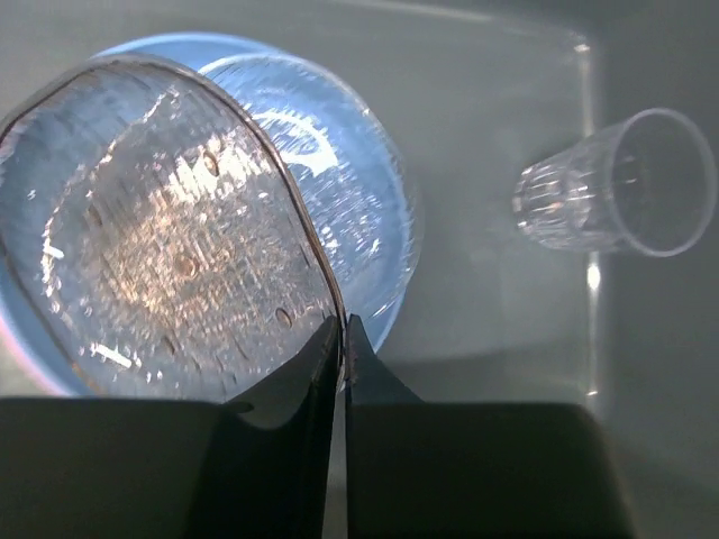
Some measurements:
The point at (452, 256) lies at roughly 30.5 cm from the camera.
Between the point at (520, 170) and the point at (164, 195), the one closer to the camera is the point at (164, 195).
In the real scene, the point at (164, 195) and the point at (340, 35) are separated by 17.4 cm, point to point.
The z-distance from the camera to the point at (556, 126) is 33.0 cm.
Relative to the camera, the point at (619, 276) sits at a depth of 32.5 cm.
